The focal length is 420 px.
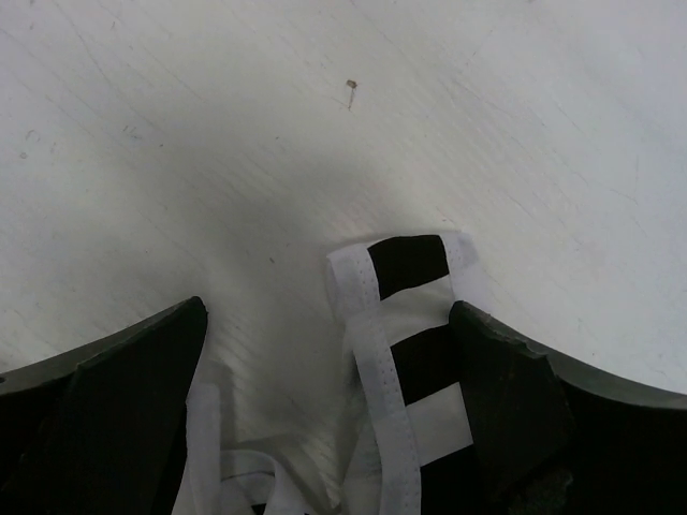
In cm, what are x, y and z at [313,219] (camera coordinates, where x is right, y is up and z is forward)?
(-1.1, 1.6, 15.2)

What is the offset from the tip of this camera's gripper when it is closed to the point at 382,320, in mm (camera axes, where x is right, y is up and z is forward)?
(20, -4, 2)

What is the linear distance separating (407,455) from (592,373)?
0.077m

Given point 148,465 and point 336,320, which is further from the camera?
point 336,320

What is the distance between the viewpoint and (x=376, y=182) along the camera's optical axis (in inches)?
6.01

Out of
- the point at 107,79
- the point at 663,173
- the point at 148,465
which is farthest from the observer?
the point at 663,173

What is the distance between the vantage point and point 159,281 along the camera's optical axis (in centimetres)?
14.8

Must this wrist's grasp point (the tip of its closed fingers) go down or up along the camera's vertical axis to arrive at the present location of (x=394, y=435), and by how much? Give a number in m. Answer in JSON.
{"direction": "down", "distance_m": 0.042}

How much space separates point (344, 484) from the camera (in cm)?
15.8

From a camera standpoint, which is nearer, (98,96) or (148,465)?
(148,465)

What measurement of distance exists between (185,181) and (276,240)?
3.7 centimetres

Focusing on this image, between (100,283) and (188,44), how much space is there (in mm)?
88

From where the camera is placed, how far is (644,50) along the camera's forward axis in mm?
159

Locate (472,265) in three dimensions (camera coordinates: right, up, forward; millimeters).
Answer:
(48, -1, 158)

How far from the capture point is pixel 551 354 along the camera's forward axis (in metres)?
0.095

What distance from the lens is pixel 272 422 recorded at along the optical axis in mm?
157

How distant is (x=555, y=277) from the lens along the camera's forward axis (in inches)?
6.47

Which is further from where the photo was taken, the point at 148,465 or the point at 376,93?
the point at 376,93

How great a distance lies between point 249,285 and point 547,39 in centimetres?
14.3

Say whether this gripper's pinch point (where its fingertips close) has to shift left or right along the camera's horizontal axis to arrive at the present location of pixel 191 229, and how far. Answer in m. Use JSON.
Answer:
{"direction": "left", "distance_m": 0.047}

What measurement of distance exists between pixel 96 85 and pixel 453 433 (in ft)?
0.552

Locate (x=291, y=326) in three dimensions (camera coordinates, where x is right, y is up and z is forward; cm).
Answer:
(-1.9, -2.3, 15.5)

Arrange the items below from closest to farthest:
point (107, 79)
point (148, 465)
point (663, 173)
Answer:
point (148, 465)
point (107, 79)
point (663, 173)

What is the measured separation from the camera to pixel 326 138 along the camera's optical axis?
0.149 metres

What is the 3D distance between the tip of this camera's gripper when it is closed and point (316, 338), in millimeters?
13

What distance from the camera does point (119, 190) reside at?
143mm

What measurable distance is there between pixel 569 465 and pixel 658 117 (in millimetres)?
155
